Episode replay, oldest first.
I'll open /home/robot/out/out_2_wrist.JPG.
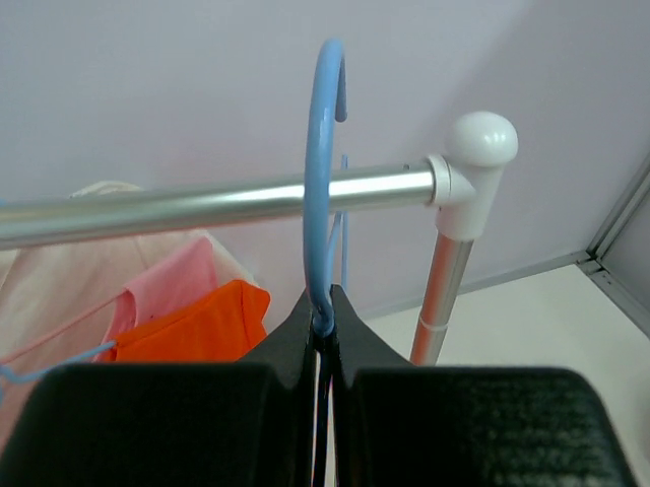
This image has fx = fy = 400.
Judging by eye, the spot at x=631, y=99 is 58.6cm from the camera.
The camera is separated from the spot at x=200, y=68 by 37.6cm.
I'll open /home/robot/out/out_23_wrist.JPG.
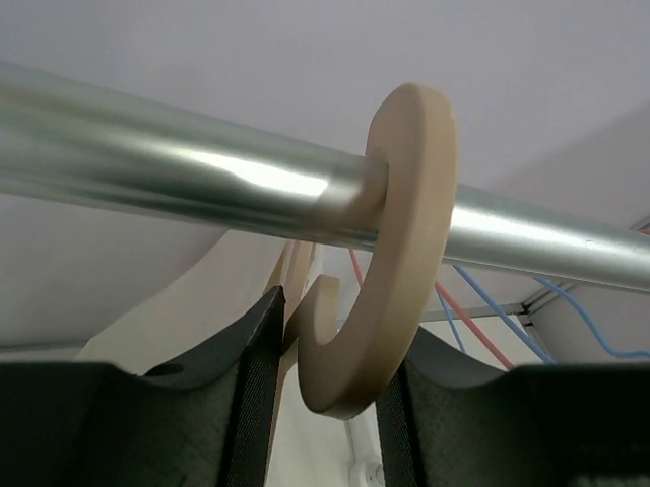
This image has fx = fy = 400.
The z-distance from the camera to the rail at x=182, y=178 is 7.1cm.
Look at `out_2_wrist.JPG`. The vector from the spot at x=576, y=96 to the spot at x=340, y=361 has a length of 62.4cm.
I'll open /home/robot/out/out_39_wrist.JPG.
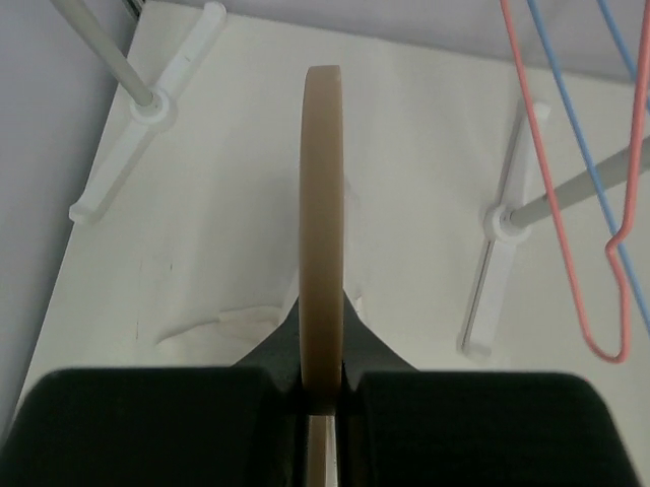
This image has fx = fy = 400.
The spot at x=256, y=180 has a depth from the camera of 56.3cm.
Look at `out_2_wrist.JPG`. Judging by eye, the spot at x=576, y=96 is 54.7cm from the camera.
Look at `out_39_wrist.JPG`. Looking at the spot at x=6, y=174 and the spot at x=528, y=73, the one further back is the spot at x=528, y=73.
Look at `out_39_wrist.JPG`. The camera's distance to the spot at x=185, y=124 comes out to 57.6cm.
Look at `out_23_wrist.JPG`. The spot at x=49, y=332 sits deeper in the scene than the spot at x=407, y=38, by 17.8cm.
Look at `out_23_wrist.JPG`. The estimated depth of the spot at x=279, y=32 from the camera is 27.2cm.
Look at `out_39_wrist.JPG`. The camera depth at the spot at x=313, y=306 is 7.2cm.
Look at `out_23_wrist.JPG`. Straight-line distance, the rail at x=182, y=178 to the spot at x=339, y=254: 47.1cm.
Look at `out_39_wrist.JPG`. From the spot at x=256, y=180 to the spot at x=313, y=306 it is 51.1cm.
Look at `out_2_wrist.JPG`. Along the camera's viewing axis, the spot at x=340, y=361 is 8.1cm out.
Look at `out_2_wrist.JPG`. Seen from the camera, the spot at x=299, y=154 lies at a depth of 47.2cm.
